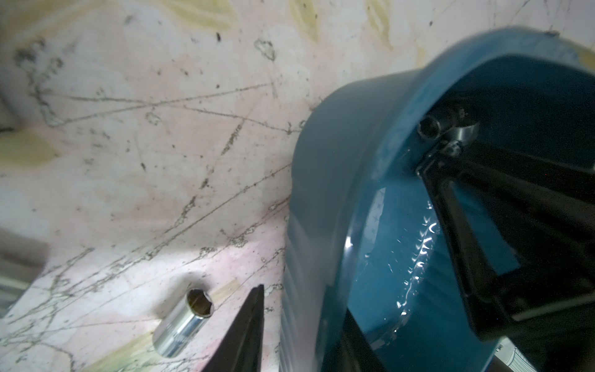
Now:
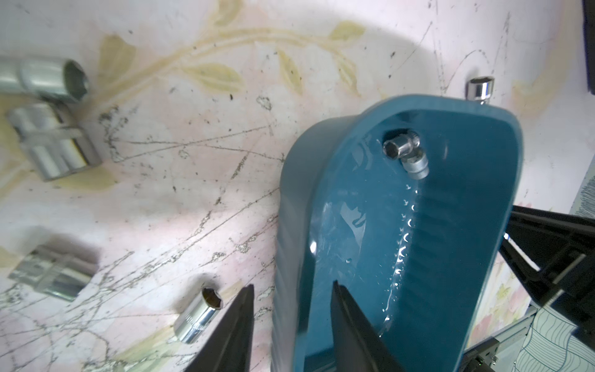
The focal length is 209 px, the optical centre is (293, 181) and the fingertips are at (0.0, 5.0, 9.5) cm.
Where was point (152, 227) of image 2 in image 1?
[117, 217]
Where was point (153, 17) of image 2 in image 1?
out of view
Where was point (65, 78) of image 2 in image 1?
out of view
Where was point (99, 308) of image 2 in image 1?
[54, 317]
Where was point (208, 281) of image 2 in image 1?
[195, 280]
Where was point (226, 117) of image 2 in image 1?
[213, 67]
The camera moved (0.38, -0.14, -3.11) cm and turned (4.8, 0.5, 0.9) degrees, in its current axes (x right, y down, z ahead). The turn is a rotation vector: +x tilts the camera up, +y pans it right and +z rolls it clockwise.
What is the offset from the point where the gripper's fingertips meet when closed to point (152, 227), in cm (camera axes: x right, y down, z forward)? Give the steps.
Same point in image 1: (117, 217)
Lens distortion: small
Without the rotation = (117, 217) rotated by (-4.8, -0.5, -0.9) degrees = (111, 239)
Parallax in x = 111 - 152 = -41 px
Pixels from centre = 111 - 293 = -182 px
Depth = (focal length · move right - pixels from centre · move ahead) / parallax = (209 · 0.38 - (-182) · (-3.11)) / (-41) = (79.42 - 566.02) / (-41) = -486.6 / (-41) = 11.9 cm
Right of the camera = (x - centre x) · depth / focal length = (152 - 293) · 11.9 / 209 = -8.0 cm
Down from the camera = (y - centre y) · depth / focal length = (227 - 181) · 11.9 / 209 = 2.6 cm
From the fingertips = (right, down, depth) - fingertips = (-8.0, 2.6, 11.9) - (0.0, 5.0, 9.5) = (-8.0, -2.4, 2.4) cm
Between the fingers? no
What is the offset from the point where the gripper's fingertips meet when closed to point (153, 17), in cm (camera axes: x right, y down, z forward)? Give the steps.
Same point in image 1: out of view, so can't triangulate
Depth ≈ 9.6 cm
Right of the camera ≈ -6.4 cm
Down from the camera ≈ -7.0 cm
From the fingertips = (right, down, depth) - fingertips = (-6.4, -7.0, 9.6) - (0.0, 5.0, 9.5) = (-6.4, -12.0, 0.1) cm
Between the fingers? no
